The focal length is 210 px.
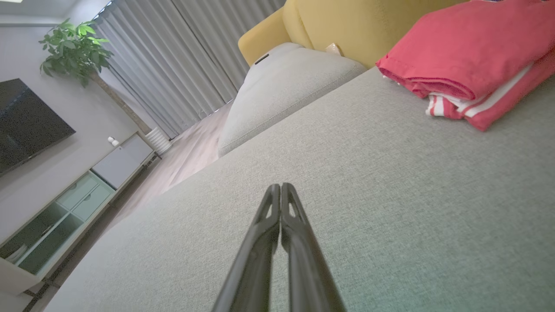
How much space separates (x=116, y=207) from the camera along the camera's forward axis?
2.34 m

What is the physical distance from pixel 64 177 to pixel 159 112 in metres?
2.10

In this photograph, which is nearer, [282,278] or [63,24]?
[282,278]

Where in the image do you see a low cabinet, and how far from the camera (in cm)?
(64, 203), 174.2 cm

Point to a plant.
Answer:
(71,47)

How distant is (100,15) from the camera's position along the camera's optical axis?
9.946ft

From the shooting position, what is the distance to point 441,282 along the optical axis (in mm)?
127

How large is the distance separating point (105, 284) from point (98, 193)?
2280mm

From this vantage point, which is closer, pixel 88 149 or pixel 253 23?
pixel 88 149

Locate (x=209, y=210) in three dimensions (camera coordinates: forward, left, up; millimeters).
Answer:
(309, 99, -55)

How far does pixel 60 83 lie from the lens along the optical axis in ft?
8.19

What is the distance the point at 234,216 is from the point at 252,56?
2840 mm

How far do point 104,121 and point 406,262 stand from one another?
376.9cm

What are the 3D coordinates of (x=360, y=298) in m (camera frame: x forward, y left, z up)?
(0.144, -0.056, -0.086)

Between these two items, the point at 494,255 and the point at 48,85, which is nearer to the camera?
the point at 494,255

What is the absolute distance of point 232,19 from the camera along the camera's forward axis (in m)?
3.17

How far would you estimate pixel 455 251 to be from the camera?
5.24 inches

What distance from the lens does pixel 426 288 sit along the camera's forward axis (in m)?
0.13

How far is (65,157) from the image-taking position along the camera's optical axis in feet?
7.27
